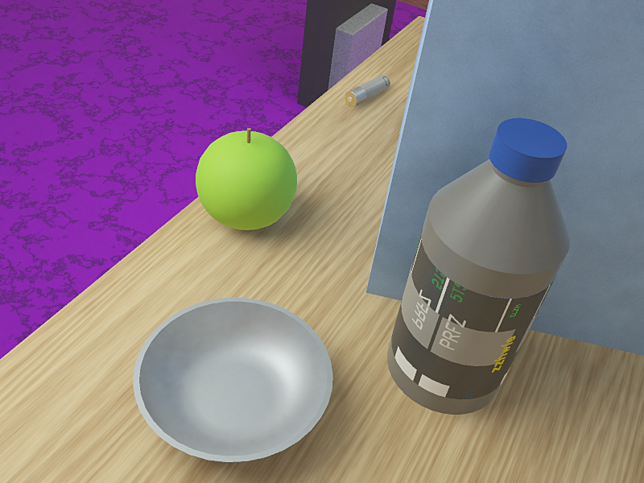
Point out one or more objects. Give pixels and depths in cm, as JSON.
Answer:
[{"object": "battery", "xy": [367, 90], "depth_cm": 59.6}, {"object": "bowl", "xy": [233, 380], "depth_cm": 36.5}]

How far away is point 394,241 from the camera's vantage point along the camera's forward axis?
1.302ft

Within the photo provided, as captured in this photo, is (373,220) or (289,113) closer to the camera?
(373,220)

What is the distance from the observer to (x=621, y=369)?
407mm

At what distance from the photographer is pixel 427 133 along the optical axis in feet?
1.129

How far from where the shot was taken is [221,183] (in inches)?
16.53

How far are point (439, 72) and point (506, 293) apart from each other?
0.110 m

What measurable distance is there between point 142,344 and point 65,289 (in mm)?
1250

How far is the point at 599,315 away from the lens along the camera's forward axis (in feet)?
1.321

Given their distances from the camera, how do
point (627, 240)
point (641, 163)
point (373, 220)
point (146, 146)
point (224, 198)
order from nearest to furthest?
point (641, 163), point (627, 240), point (224, 198), point (373, 220), point (146, 146)

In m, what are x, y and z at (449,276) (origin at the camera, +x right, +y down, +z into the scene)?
(0.059, 0.016, 0.309)

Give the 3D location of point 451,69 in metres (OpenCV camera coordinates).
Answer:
(0.062, -0.083, 0.319)

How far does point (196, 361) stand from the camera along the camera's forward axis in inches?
14.57

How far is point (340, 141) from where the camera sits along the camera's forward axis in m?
0.554

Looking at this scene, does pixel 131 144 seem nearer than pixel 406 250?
No

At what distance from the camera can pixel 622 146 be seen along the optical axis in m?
0.327

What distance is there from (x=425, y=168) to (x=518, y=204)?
8.0 cm

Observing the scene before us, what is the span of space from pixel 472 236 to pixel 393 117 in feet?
1.030
